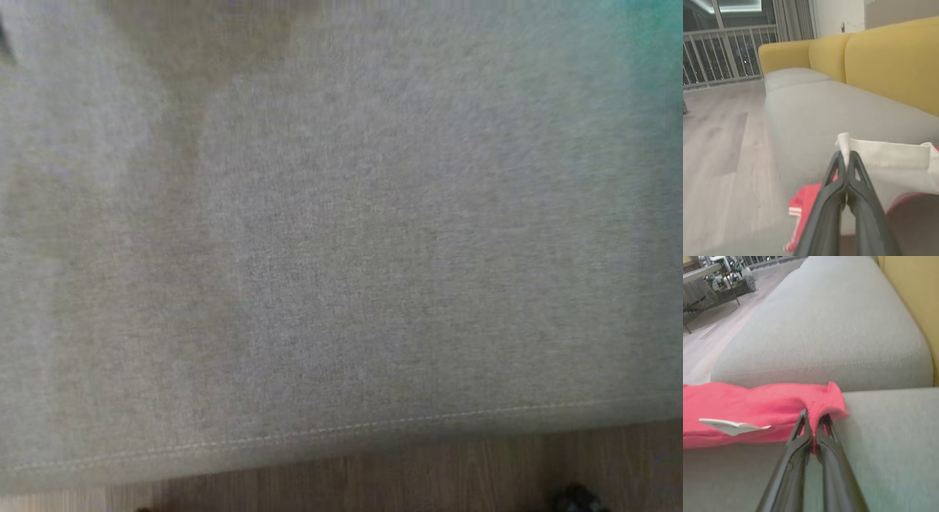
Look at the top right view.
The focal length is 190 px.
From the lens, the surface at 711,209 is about 36 in away.
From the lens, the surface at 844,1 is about 77 in away.
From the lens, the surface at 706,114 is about 92 in away.
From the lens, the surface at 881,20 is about 53 in away.
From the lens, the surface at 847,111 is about 28 in away.
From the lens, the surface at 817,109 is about 32 in away.
